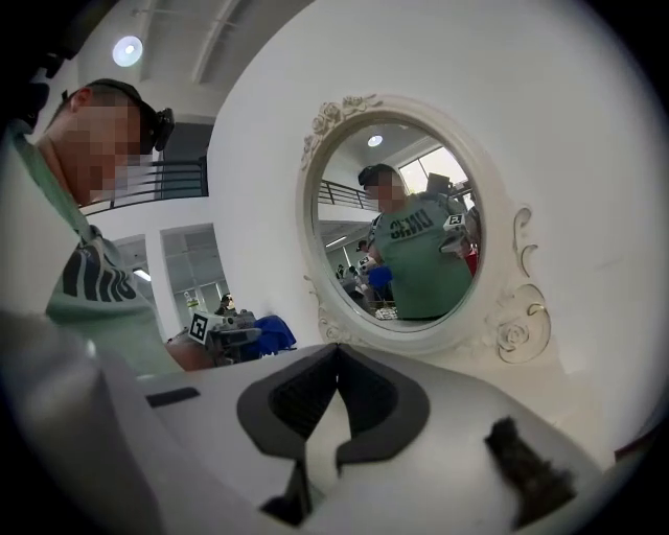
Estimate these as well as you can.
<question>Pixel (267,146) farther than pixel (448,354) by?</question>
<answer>350 millimeters.</answer>
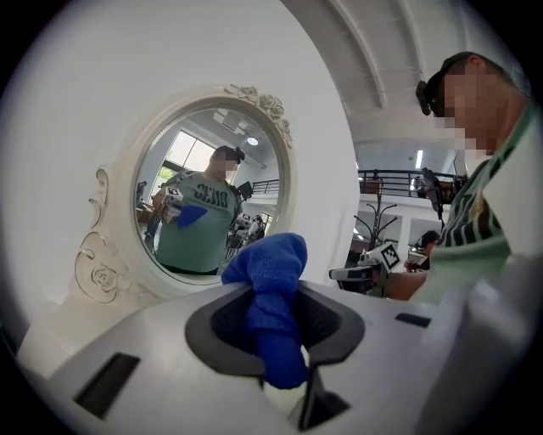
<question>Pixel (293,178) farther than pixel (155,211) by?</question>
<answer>235 millimeters.</answer>
